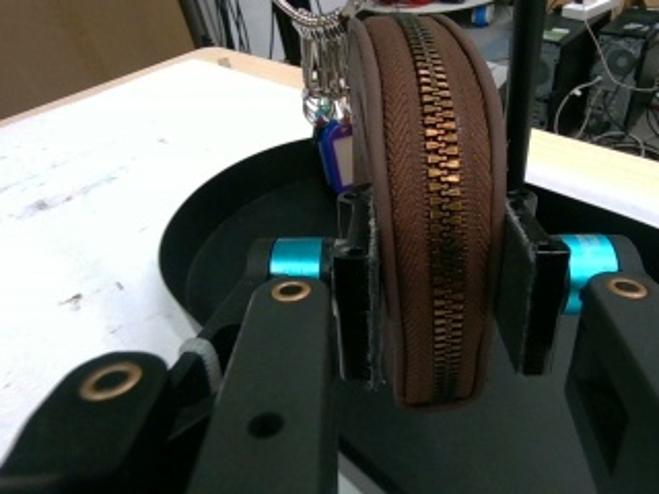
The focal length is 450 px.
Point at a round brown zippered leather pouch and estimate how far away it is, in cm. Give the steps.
Location: (429, 132)
Edge pixels: (375, 214), (503, 207)
Apparent size = sqrt((503 - 375)**2 + (214 - 207)**2) = 128 px
True size ~ 2.7 cm
Distance from the camera = focal length * true size / apparent size = 450 * 2.7 / 128 = 9.5 cm
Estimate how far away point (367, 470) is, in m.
0.128
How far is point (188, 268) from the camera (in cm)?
23.8
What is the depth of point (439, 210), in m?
0.091
